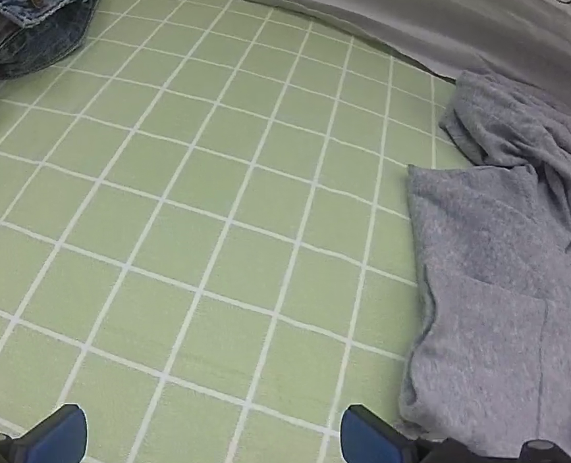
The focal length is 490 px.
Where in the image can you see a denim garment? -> (4,17)
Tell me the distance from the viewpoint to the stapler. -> This photo doesn't show any stapler.
